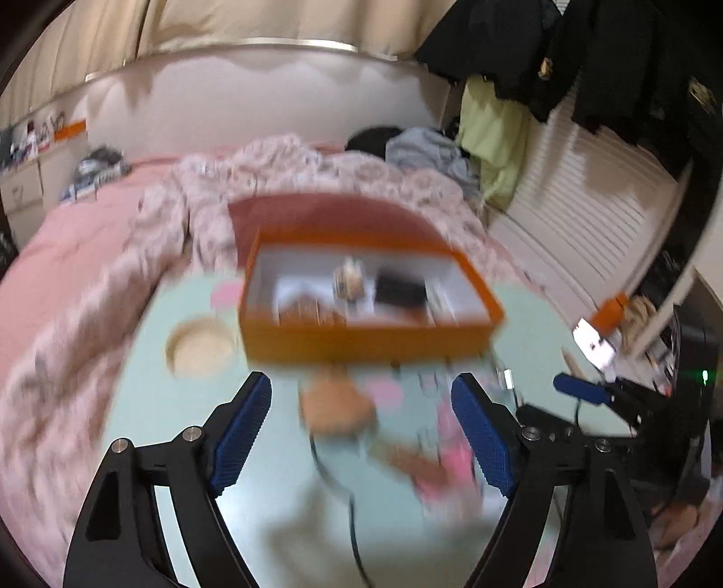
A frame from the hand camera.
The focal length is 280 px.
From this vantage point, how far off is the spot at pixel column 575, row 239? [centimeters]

The camera is 63.6 cm from the spot at pixel column 575, row 239.

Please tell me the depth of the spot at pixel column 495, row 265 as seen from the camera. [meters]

About 0.622 m.

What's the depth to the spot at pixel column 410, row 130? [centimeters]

Estimated at 100.0 cm.

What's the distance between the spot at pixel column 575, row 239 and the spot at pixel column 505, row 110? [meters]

0.489 m or so.

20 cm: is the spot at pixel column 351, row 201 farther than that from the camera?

yes

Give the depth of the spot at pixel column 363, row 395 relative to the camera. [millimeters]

Roughly 201 mm.

